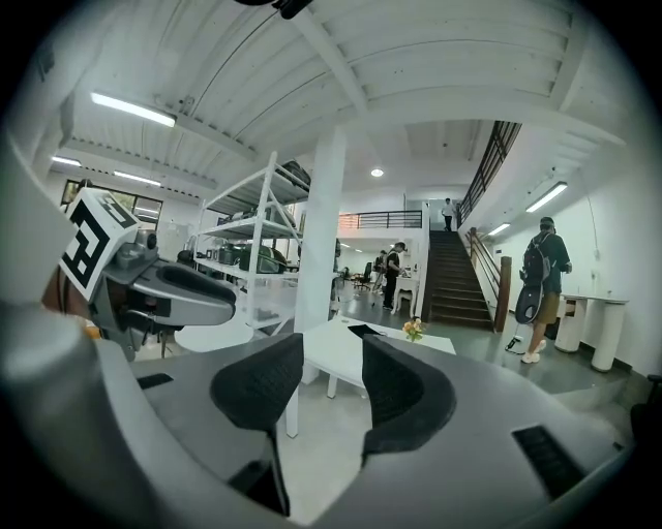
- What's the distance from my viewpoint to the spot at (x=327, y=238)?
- Close to 55.7 in.
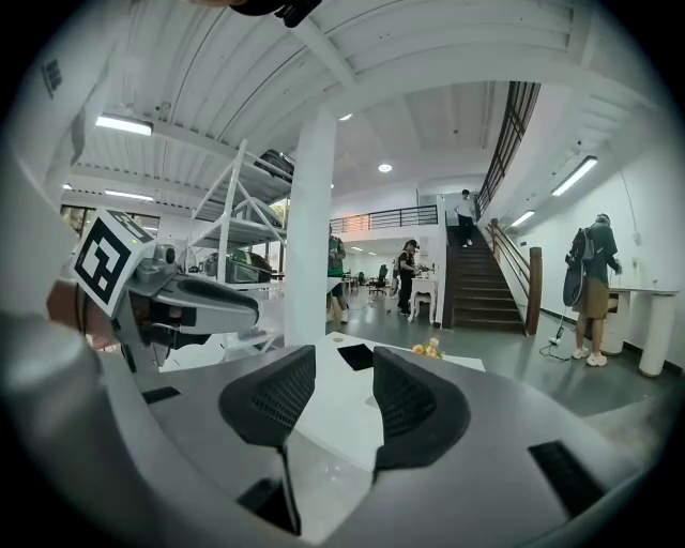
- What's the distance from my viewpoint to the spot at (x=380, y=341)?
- Close to 75.2 in.
